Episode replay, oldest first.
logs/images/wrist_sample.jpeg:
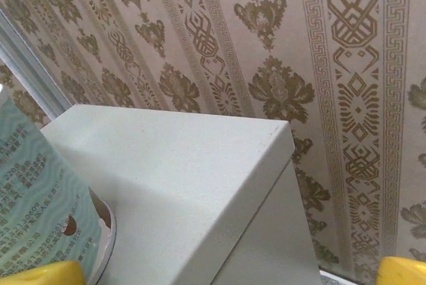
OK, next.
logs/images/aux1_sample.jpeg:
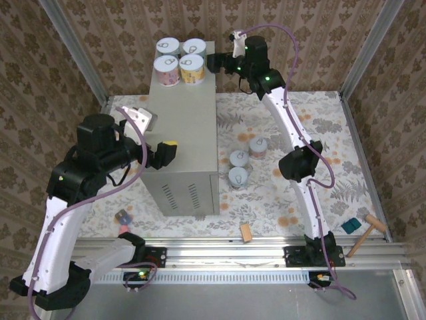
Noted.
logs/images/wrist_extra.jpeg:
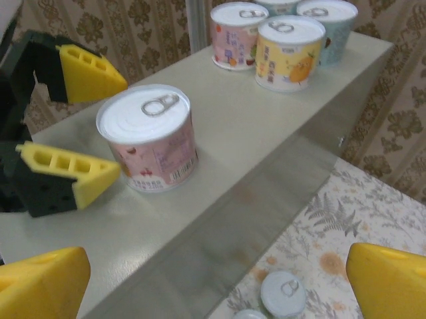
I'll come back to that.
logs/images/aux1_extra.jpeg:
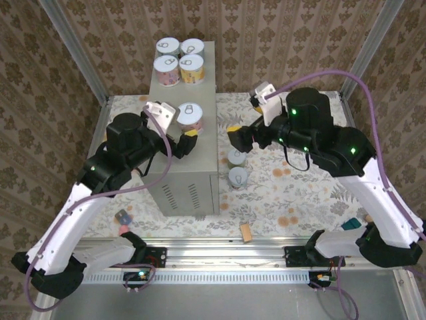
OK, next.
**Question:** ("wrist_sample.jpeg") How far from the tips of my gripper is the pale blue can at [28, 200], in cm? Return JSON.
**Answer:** {"result_cm": 6}

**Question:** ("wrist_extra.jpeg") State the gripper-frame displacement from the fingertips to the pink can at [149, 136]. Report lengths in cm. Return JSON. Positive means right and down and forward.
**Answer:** {"right_cm": -5, "down_cm": -1, "forward_cm": 11}

